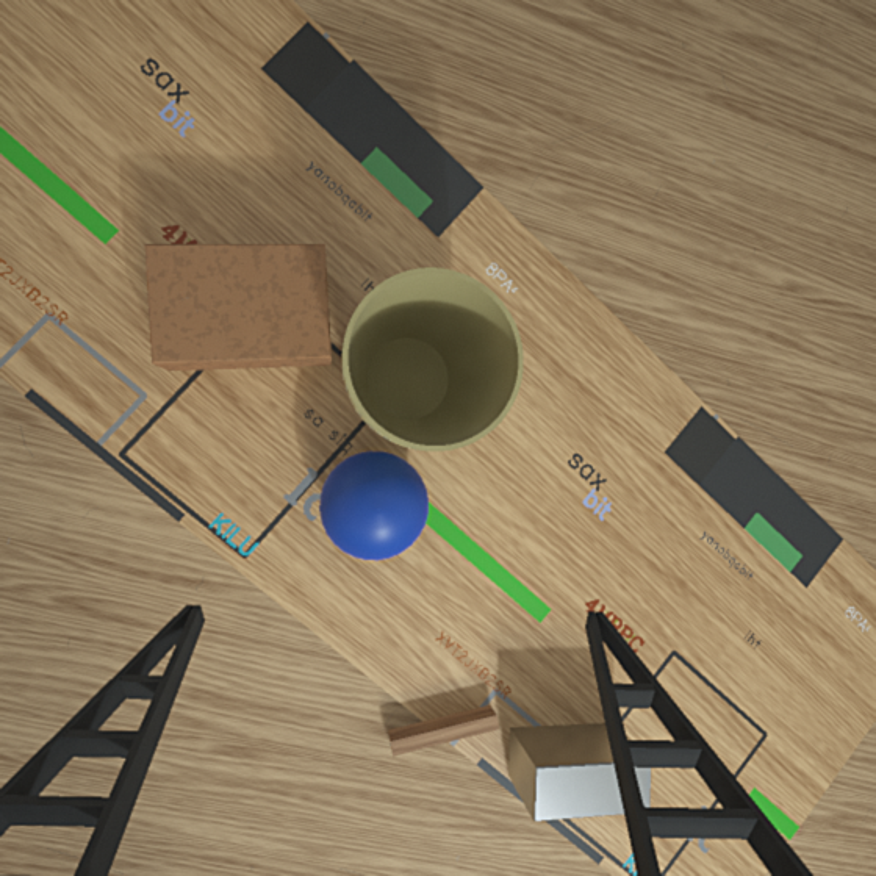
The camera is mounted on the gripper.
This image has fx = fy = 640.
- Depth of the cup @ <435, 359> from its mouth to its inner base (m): 0.089
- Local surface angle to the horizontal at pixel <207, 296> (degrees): 0
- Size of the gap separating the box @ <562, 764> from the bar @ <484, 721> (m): 0.012
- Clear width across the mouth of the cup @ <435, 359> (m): 0.074
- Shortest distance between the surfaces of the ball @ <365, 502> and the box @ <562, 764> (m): 0.129
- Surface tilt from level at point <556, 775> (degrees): 2
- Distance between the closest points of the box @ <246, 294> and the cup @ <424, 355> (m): 0.009
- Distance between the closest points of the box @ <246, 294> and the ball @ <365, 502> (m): 0.050
